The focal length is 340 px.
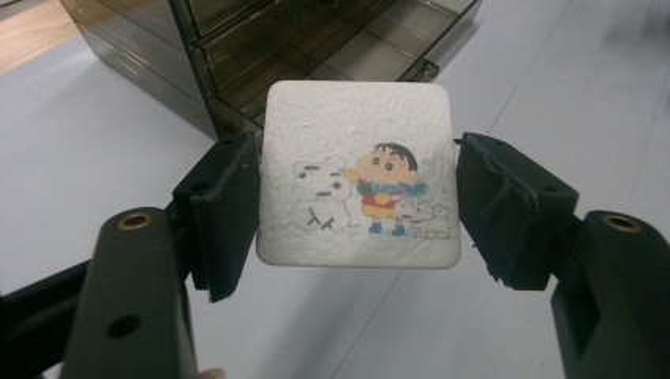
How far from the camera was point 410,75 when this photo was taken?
227mm

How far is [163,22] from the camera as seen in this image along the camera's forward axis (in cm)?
15.4

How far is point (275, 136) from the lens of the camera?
98mm

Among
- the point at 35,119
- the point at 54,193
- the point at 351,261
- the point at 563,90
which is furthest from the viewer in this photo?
the point at 563,90

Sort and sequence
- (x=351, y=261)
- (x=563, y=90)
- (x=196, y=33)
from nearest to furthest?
(x=351, y=261) → (x=196, y=33) → (x=563, y=90)

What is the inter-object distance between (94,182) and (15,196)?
4.1cm

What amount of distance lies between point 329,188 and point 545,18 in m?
0.331

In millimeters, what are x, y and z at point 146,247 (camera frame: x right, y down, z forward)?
(-36, 11, 65)

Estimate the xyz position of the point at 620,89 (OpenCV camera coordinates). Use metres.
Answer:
(0.221, -0.078, 0.264)

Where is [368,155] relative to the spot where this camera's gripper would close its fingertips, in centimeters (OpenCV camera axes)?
(0.5, -0.5, -1.1)

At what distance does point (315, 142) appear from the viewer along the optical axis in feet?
0.321

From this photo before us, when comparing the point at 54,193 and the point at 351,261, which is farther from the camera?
the point at 54,193

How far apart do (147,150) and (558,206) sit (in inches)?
8.60

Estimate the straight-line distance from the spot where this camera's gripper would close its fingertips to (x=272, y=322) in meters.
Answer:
0.095

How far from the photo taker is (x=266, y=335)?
161mm

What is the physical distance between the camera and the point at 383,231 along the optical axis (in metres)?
0.090

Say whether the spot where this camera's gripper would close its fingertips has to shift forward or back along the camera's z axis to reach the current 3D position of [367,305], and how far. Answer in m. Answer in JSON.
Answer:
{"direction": "forward", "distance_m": 0.062}

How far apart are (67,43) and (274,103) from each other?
0.265 metres

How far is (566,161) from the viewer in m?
0.223

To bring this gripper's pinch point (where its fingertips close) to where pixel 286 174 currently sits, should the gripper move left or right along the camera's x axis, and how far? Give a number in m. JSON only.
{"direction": "left", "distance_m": 0.018}

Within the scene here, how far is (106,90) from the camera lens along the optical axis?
0.239 m

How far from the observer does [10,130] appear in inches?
8.52

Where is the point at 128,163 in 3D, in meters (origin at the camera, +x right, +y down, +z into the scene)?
(-0.126, -0.016, 0.208)

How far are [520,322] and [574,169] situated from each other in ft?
0.371

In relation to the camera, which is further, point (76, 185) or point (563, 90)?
point (563, 90)

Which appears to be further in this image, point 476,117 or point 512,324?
point 476,117

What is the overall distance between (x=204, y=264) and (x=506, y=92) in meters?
0.254
